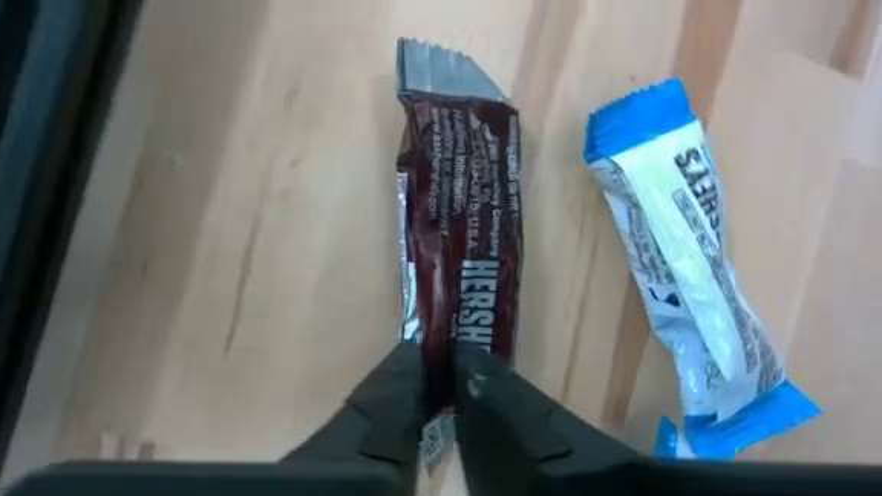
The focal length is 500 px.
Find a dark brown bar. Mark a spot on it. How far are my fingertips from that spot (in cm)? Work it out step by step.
Where the fingertips would meet: pixel (441, 366), depth ≈ 11.0 cm
Dark brown bar: pixel (461, 262), depth ≈ 10.4 cm
Ahead = object depth - fingertip depth = 10.4 - 11.0 = -0.6 cm
Right of the fingertips ≈ 0.4 cm
Down from the fingertips ≈ -2.3 cm
Total distance = √(ahead² + right² + down²) = √((-0.6)² + 0.4² + (-2.3)²) = 2.4 cm
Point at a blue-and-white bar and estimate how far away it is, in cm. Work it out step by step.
Location: (691, 283)
Edge pixels: (605, 106), (745, 448)
Apparent size = √((745 - 605)² + (448 - 106)²) = 370 px
Physical size ≈ 8.8 cm
Depth = focal length × physical size / apparent size = 500 × 8.8 / 370 = 11.9 cm
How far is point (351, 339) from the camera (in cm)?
11.5
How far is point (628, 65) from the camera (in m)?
0.125
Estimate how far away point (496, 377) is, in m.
0.085
